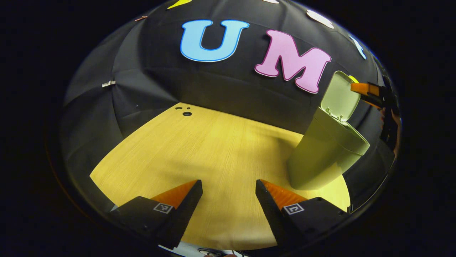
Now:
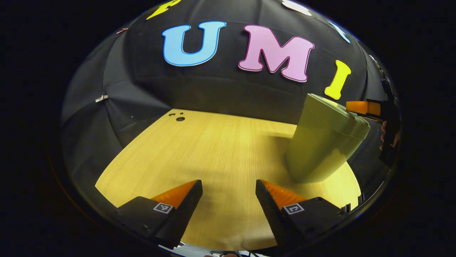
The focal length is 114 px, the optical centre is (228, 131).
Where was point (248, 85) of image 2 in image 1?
[261, 89]
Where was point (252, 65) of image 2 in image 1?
[268, 70]
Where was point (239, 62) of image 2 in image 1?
[256, 65]
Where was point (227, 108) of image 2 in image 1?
[236, 109]
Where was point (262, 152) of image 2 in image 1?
[265, 156]
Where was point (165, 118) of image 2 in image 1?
[171, 111]
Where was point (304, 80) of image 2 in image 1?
[315, 91]
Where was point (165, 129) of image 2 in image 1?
[170, 122]
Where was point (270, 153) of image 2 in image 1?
[273, 158]
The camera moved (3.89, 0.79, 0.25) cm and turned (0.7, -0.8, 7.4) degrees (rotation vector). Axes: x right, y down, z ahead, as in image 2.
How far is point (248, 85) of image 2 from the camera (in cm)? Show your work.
In image 1: (261, 89)
Lens distortion: too large to triangulate
Depth ≈ 51.9 cm
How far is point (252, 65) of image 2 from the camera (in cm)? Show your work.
In image 1: (268, 70)
Lens distortion: too large to triangulate
Depth ≈ 43.9 cm
